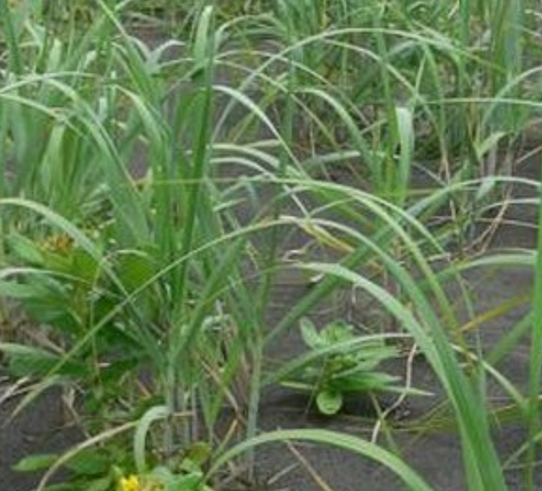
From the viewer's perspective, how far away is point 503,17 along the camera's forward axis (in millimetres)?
2479

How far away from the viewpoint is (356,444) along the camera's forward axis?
1.38 meters

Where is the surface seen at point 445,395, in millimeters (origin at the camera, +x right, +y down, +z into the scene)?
(178, 154, 1912)

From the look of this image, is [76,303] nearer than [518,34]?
Yes

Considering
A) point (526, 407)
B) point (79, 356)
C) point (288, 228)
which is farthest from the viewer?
point (288, 228)

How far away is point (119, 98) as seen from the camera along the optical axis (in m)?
2.18

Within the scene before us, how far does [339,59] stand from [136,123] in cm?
105

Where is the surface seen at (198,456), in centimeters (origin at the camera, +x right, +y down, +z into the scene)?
(-7, 19, 166)

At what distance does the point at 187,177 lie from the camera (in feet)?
5.83

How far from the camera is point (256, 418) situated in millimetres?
1810

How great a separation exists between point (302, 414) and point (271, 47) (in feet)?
4.70

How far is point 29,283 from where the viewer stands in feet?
5.84

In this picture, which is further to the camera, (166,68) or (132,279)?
(166,68)

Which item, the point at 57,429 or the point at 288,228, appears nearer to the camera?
the point at 57,429

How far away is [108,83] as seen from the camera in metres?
1.93

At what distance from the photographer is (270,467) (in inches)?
69.8

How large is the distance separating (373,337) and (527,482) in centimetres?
35

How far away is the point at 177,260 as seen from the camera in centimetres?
159

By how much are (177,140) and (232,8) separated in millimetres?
1715

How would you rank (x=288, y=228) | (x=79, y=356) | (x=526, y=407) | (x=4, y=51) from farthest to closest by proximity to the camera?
(x=4, y=51) > (x=288, y=228) > (x=79, y=356) > (x=526, y=407)

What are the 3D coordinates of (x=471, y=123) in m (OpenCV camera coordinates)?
(0.28, -0.17, 2.60)

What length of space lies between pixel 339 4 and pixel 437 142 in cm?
32

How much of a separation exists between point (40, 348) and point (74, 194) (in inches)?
6.9
